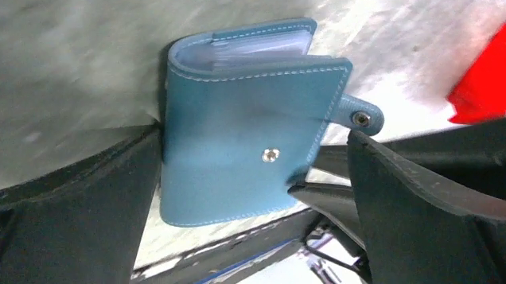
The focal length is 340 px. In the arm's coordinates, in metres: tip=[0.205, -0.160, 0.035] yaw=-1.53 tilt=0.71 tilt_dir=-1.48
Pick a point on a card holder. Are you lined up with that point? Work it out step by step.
Card holder: at (242, 142)
Going straight down, the gripper lands at: (253, 135)
Error right in the picture ≈ -0.006 m
Error up in the picture ≈ 0.001 m
Picture right, in the arm's axes = (cos(yaw), sin(yaw)) = (cos(-1.53), sin(-1.53)) = (0.041, -0.999)
Picture up, in the arm's axes = (-sin(yaw), cos(yaw)) = (0.999, 0.041)
Move = error right × picture right + error up × picture up = -0.006 × (0.041, -0.999) + 0.001 × (0.999, 0.041) = (0.001, 0.006) m
New position = tip + move = (0.205, -0.160) + (0.001, 0.006) = (0.206, -0.154) m
Distance to move = √(0.001² + 0.006²) = 0.006 m
Lined up (within 0.02 m)? 0.006 < 0.02, so yes
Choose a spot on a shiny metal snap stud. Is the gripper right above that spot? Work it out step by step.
Shiny metal snap stud: at (271, 155)
Going straight down, the gripper lands at: (253, 135)
Error right in the picture ≈ 0.005 m
Error up in the picture ≈ -0.012 m
Picture right, in the arm's axes = (cos(yaw), sin(yaw)) = (cos(-1.53), sin(-1.53)) = (0.041, -0.999)
Picture up, in the arm's axes = (-sin(yaw), cos(yaw)) = (0.999, 0.041)
Move = error right × picture right + error up × picture up = 0.005 × (0.041, -0.999) + (-0.012) × (0.999, 0.041) = (-0.012, -0.005) m
New position = tip + move = (0.205, -0.160) + (-0.012, -0.005) = (0.193, -0.165) m
Distance to move = √((-0.012)² + (-0.005)²) = 0.013 m
Lined up (within 0.02 m)? 0.013 < 0.02, so yes
